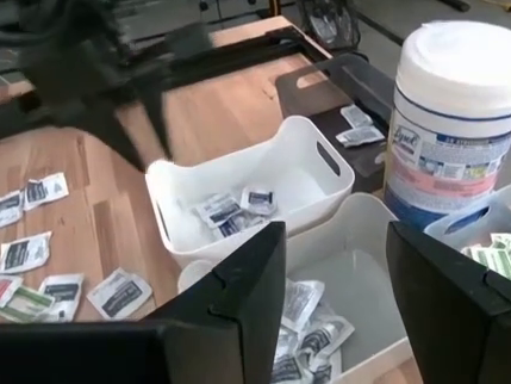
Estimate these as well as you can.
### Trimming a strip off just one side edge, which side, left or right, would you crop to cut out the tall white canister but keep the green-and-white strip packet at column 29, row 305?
right

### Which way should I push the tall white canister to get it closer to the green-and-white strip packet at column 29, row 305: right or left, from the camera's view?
left

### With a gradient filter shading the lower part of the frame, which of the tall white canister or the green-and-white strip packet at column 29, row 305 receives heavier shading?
the green-and-white strip packet

